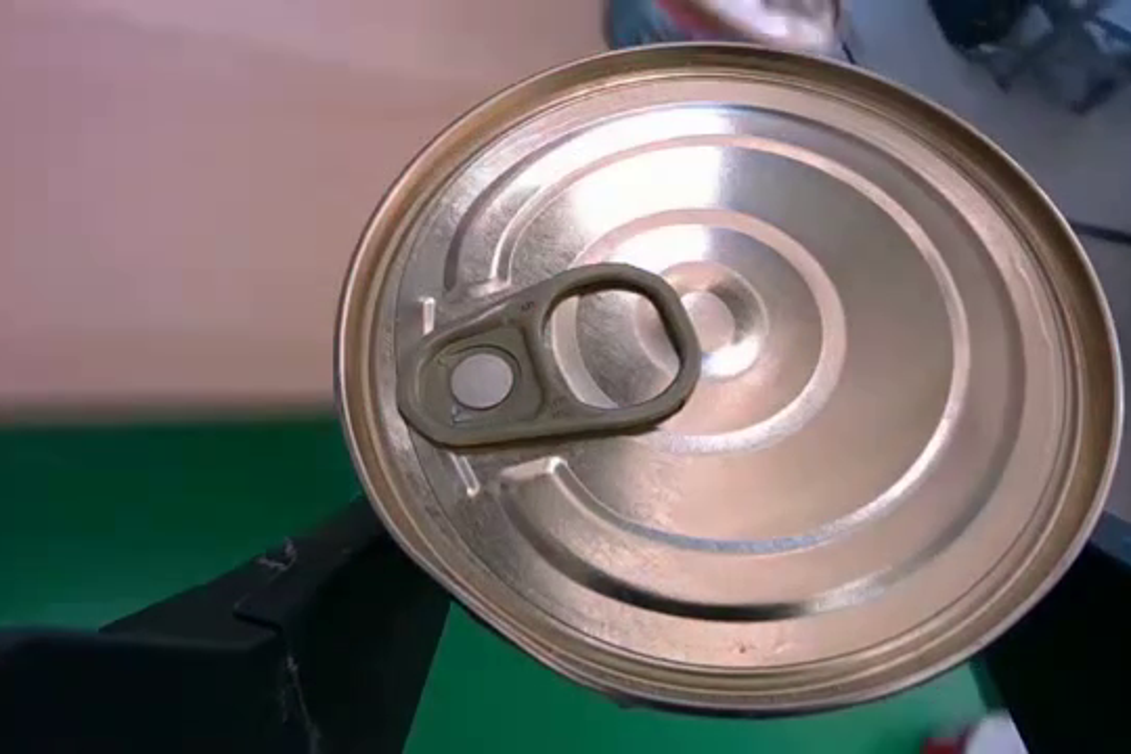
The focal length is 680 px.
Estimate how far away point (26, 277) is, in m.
0.146
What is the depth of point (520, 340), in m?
0.079
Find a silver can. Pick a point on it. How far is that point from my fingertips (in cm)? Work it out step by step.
Where the fingertips would meet: pixel (716, 495), depth ≈ 10.9 cm
Silver can: pixel (727, 357), depth ≈ 8.3 cm
Ahead = object depth - fingertip depth = 8.3 - 10.9 = -2.6 cm
Right of the fingertips ≈ -0.1 cm
Down from the fingertips ≈ -2.1 cm
Straight-line distance = √(ahead² + right² + down²) = √((-2.6)² + (-0.1)² + (-2.1)²) = 3.3 cm
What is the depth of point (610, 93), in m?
0.097
